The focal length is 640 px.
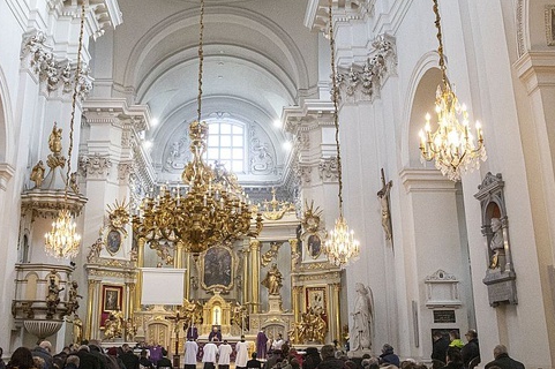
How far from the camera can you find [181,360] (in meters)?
23.0

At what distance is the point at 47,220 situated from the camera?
1249 cm

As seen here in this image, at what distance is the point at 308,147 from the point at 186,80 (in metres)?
9.03

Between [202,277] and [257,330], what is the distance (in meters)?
3.80

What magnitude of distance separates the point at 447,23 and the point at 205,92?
23093mm

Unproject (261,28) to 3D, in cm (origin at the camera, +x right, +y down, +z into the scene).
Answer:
(-61, -586, 2363)

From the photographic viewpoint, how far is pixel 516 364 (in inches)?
253

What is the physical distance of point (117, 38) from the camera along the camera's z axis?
72.3ft

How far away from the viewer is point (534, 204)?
23.6 feet

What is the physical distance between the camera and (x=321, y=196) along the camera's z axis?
68.2 ft

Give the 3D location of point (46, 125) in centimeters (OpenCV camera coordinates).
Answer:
(-493, -126, 1322)

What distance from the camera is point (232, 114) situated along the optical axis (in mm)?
33315

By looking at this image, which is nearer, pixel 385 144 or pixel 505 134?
pixel 505 134

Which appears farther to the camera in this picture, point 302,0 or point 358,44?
point 302,0

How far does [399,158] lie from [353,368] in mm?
4192

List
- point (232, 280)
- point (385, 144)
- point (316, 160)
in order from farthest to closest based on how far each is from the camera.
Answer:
point (232, 280), point (316, 160), point (385, 144)

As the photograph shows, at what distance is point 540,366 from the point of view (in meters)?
6.98

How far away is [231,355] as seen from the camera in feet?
67.1

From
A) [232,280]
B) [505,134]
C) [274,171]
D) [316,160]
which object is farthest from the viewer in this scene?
[274,171]

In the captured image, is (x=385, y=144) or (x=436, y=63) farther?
(x=385, y=144)

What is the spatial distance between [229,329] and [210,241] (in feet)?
57.3

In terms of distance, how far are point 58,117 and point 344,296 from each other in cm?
977

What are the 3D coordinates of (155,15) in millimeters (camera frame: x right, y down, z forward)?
(-4426, -6124, 22509)
